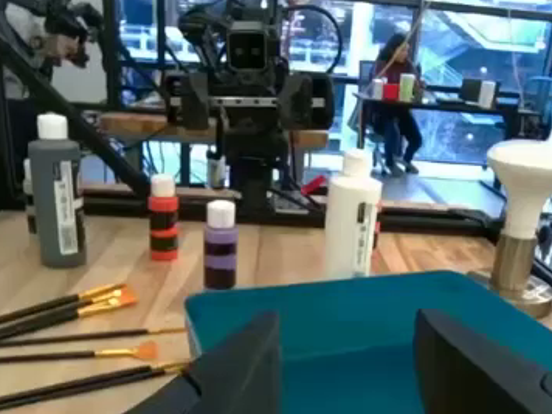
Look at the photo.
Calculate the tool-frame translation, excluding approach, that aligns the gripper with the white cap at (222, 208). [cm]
Left: 9.7 cm and down: 8.0 cm
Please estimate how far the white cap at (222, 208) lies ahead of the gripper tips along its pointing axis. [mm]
377 mm
